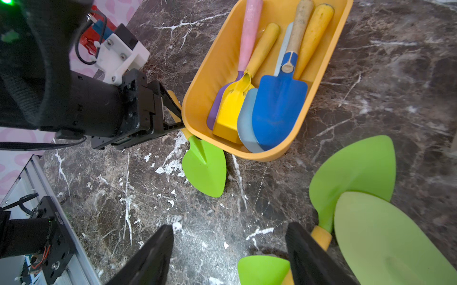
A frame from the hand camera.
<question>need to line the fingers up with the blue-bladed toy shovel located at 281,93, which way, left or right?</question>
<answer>Relative to the gripper, the blue-bladed toy shovel located at 281,93 is on the right.</answer>
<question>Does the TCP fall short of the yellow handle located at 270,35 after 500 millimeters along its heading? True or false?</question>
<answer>false</answer>
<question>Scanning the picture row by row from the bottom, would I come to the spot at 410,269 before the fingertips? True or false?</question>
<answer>True.</answer>
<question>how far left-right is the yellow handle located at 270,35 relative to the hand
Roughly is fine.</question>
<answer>Measured sideways from the fingers, the position of the yellow handle located at 270,35 is 3 inches to the right.</answer>
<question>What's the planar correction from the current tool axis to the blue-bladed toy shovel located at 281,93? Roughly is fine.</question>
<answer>Aligning the claw with the blue-bladed toy shovel located at 281,93 in the gripper frame takes 3 inches to the right and 2 inches up.</answer>
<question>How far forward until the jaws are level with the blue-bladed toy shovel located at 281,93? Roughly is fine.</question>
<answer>The forward offset of the blue-bladed toy shovel located at 281,93 from the gripper's fingertips along the approach axis is 6 inches.</answer>
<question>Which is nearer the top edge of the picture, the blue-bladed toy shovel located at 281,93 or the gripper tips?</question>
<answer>The blue-bladed toy shovel located at 281,93 is nearer the top of the picture than the gripper tips.</answer>
